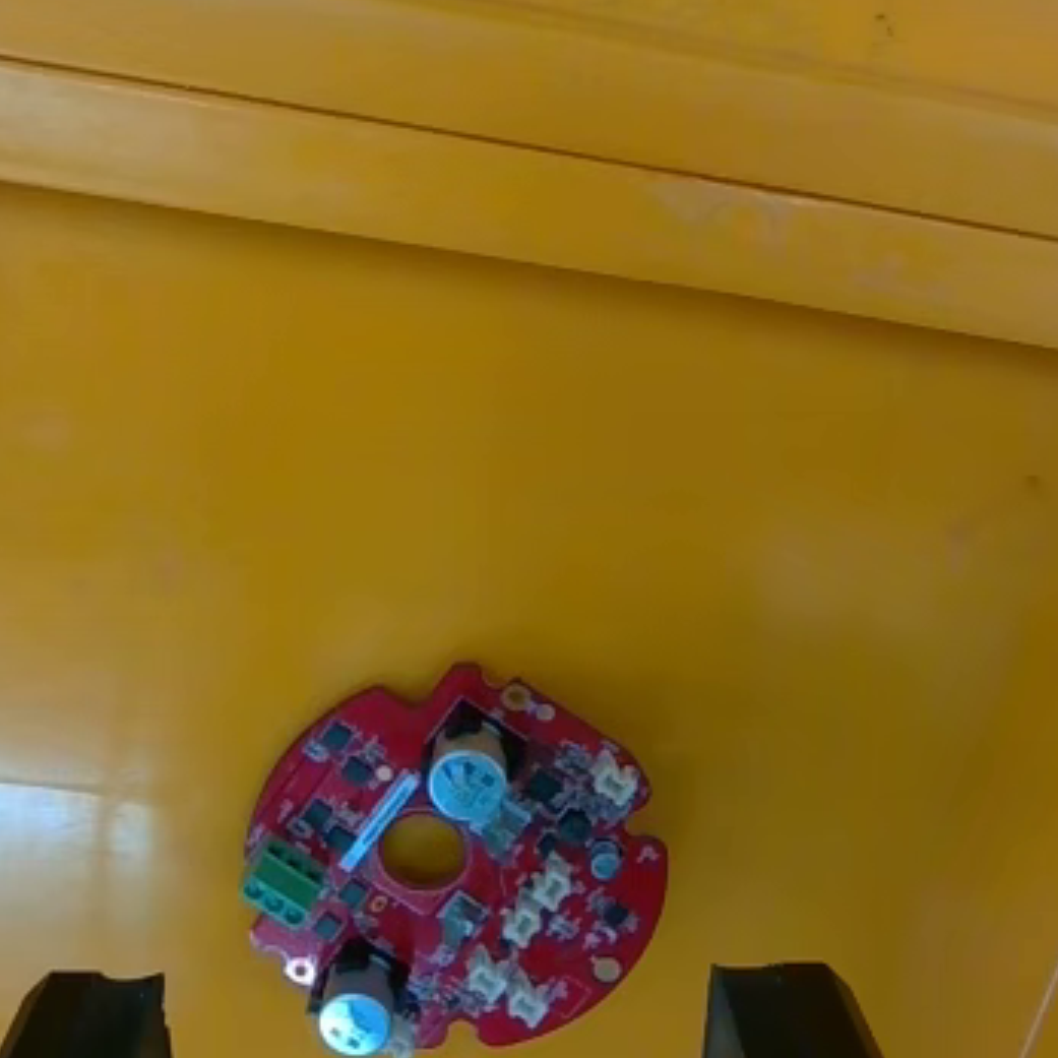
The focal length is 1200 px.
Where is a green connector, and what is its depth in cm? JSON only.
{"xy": [291, 885], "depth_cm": 25.7}
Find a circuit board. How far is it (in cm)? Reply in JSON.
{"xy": [544, 891], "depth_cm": 25.9}
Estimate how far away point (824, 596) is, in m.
0.258
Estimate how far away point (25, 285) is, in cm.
22.5
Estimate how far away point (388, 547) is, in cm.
24.7
